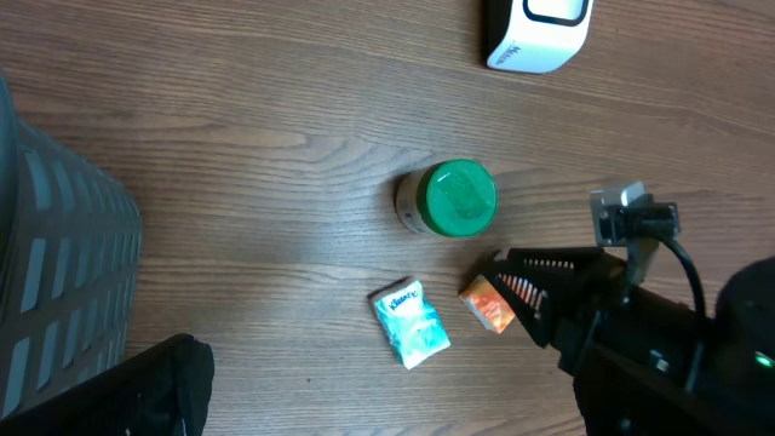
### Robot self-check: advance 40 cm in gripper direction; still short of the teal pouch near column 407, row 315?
No.

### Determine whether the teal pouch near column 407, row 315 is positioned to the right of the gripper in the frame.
Yes.

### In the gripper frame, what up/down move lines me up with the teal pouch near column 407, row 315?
17.1 cm down.

